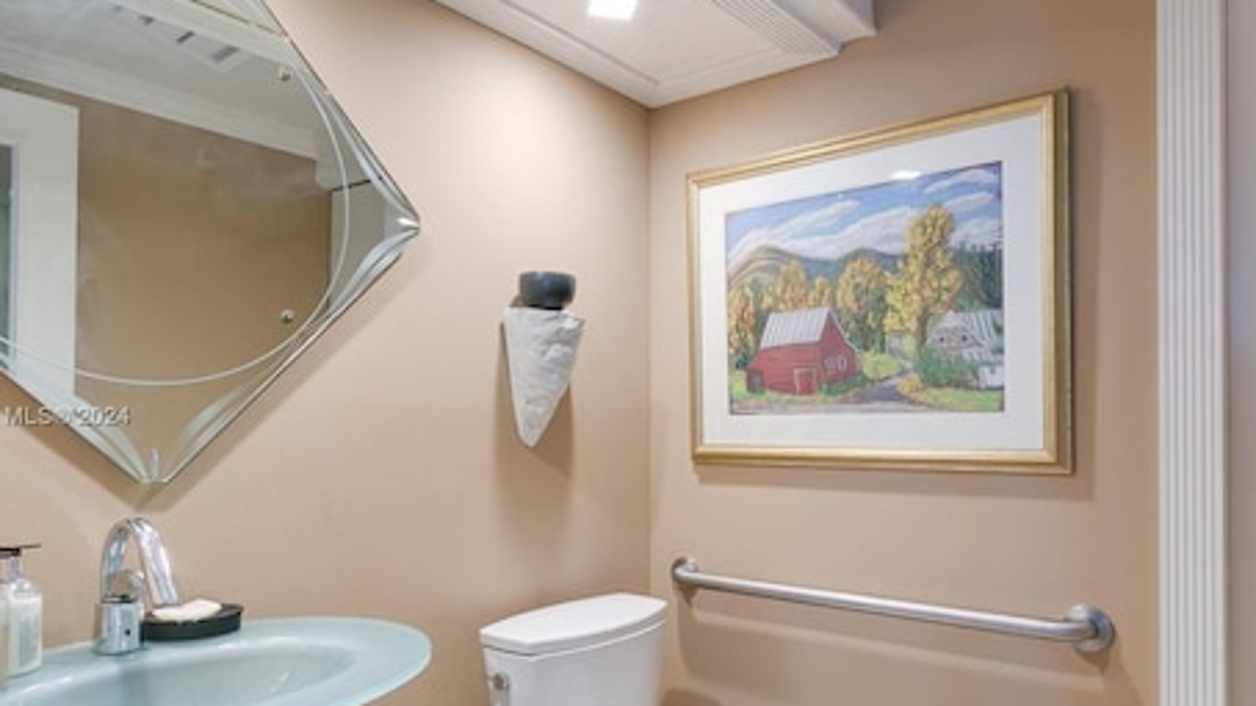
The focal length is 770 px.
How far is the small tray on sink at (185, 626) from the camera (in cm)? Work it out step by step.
Edge pixels: (140, 628), (242, 619)
Real size ≈ 14.5 cm
Size in pixels = √((242 − 140)² + (628 − 619)²) = 102 px
Depth = focal length × real size / size in pixels = 770 × 14.5 / 102 = 109.5 cm
